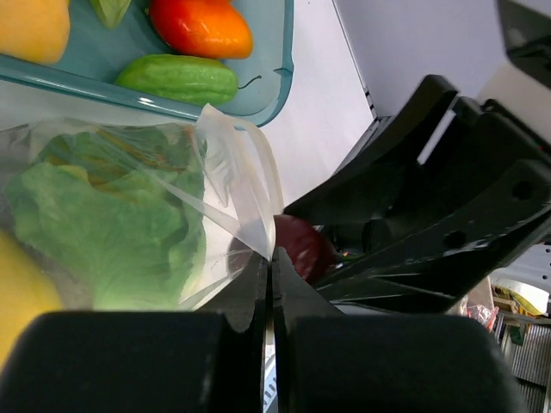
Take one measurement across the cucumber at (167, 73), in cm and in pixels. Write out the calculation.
Actual span ≈ 11.2 cm
Edges: (128, 65), (237, 89)
Span in the image = √((237 − 128)² + (89 − 65)²) = 112 px
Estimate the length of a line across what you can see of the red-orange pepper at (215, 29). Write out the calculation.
Actual span ≈ 10.1 cm
Edges: (156, 29), (250, 29)
Span in the image = 250 − 156 = 94 px
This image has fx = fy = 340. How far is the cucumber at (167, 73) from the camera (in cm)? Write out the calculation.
Distance = focal length × actual span ÷ span in the image = 340 × 11.2 ÷ 112 = 34.0 cm
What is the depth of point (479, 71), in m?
0.572
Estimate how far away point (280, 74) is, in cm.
37.1
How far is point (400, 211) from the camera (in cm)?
22.0
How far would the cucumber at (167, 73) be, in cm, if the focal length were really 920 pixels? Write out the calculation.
Distance = focal length × actual span ÷ span in the image = 920 × 11.2 ÷ 112 = 92.0 cm
